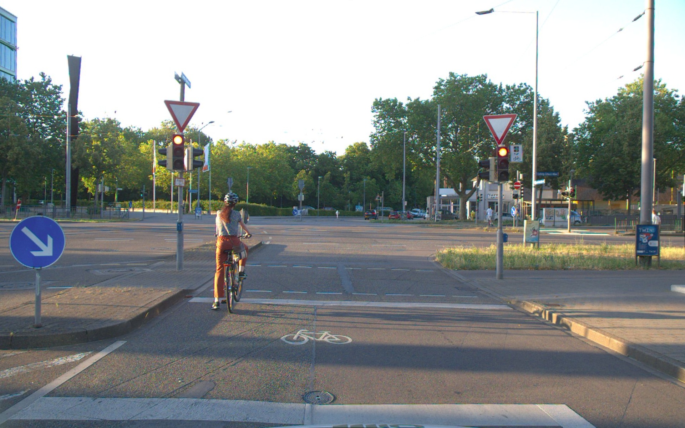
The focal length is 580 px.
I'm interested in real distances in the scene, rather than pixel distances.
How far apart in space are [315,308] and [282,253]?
1050 cm

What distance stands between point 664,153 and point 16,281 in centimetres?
7107

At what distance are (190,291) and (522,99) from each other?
215 ft

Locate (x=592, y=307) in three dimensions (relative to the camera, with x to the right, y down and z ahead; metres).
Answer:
(3.93, 1.48, 9.25)

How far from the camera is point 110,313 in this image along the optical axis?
25.1 feet

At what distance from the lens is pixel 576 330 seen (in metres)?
7.99

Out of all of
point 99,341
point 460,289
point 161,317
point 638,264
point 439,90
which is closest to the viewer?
point 99,341

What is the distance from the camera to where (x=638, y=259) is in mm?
17099

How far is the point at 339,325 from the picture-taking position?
26.1 feet

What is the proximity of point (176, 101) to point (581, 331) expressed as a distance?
10.3 meters

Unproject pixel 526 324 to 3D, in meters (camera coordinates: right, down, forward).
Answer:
(2.59, 1.58, 8.38)

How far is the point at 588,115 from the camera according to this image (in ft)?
239

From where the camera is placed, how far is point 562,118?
59825mm

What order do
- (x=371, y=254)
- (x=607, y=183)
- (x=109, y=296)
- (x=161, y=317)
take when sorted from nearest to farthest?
(x=161, y=317), (x=109, y=296), (x=371, y=254), (x=607, y=183)

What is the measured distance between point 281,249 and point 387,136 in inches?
1839

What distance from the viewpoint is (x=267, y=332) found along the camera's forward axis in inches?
297

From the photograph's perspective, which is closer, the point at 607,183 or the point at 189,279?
the point at 189,279

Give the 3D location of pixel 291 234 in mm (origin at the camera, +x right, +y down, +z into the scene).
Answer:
(-3012, 1207, 30788)

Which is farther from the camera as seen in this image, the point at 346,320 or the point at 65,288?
the point at 65,288

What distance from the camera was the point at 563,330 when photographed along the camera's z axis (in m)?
8.00

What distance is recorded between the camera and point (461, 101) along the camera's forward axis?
64.4m

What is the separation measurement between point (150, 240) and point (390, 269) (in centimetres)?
1322

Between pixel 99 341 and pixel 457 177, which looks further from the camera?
pixel 457 177
